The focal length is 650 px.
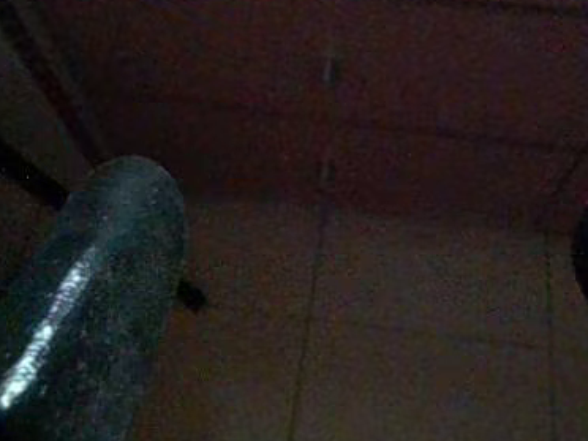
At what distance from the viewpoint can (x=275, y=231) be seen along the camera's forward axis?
2.767 ft

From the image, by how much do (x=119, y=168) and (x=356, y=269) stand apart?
0.740 m

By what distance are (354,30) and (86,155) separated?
1.310 ft

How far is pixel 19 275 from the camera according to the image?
7.0 cm

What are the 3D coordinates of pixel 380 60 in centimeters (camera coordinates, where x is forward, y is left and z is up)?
(52.0, -7.2, 13.3)

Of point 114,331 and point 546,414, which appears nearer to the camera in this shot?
point 114,331

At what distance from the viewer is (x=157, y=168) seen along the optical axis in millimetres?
96

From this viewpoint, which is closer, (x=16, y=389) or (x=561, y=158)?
(x=16, y=389)

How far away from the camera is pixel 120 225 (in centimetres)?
8.0

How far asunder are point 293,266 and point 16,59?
403 mm

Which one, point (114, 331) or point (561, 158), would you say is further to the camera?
point (561, 158)

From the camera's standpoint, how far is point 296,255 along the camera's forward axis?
0.832m

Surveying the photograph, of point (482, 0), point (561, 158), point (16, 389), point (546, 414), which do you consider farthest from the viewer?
point (546, 414)

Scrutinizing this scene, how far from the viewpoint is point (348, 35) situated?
1.630ft

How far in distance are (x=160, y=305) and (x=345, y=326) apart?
0.730m

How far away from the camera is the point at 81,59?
2.011 feet

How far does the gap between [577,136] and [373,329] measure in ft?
1.147

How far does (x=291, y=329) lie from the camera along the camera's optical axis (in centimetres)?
80.5

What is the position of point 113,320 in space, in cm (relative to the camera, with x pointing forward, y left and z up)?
(7.2, 1.9, -1.1)

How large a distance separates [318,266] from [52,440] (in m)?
0.768

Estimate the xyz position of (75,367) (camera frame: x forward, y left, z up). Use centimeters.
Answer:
(6.4, 2.1, -1.4)

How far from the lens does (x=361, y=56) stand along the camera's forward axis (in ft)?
1.698

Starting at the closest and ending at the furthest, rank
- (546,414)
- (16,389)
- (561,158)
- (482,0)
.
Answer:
(16,389)
(482,0)
(561,158)
(546,414)
